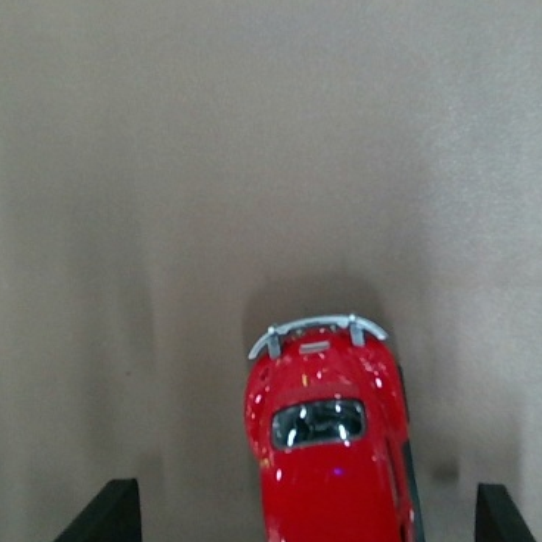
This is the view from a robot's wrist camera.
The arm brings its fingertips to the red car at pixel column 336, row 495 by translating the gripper 0.007 metres right, 0.013 metres up and 0.024 metres back.
